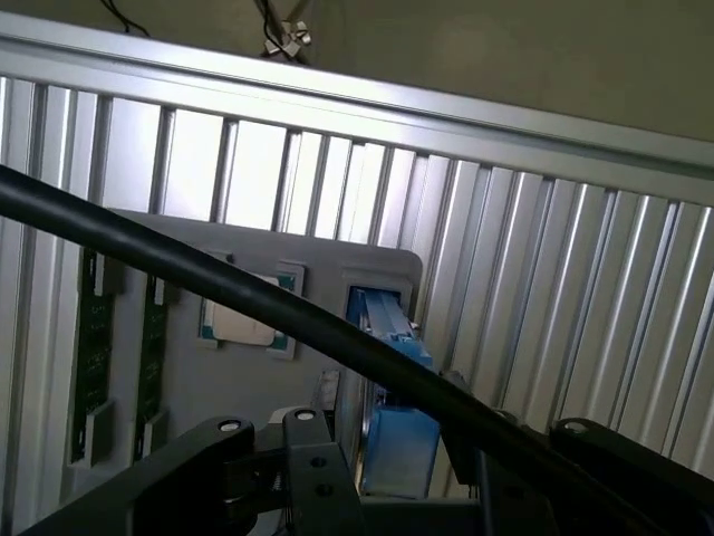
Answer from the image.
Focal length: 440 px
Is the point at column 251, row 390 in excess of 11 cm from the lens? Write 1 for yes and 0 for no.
1
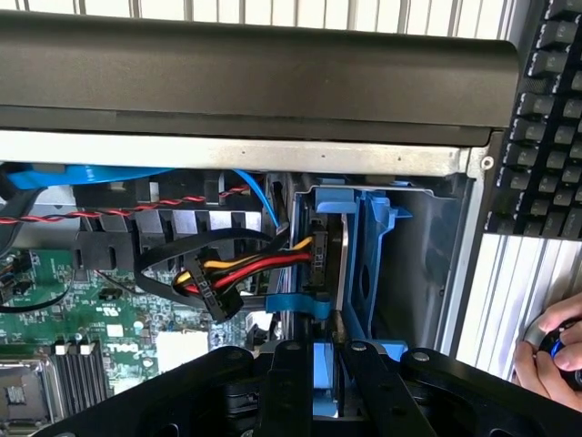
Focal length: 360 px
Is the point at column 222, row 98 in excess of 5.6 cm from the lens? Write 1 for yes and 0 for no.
1
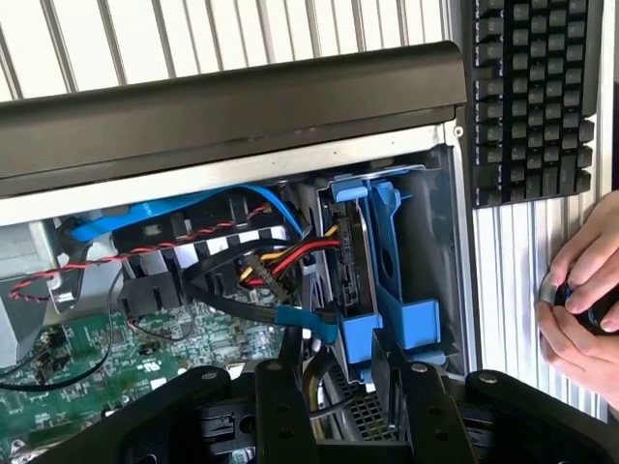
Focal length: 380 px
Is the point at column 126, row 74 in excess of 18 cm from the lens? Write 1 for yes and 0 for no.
1
